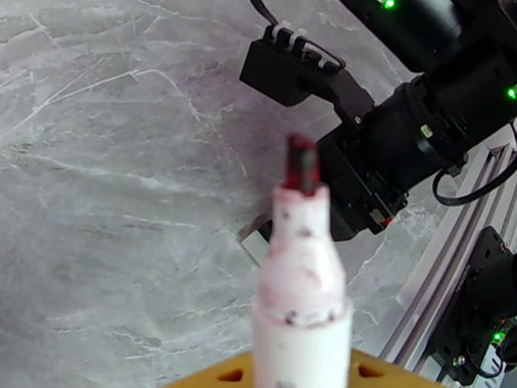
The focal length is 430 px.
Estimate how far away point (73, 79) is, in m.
0.29
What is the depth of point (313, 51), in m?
0.28
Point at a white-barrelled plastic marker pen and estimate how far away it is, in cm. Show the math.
Position in the image: (303, 306)
Endpoints: (256, 295), (346, 295)
Apparent size = 346 - 256 = 90 px
Physical size ≈ 1.2 cm
Distance = focal length * physical size / apparent size = 430 * 1.2 / 90 = 5.7 cm
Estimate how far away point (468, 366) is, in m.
0.35
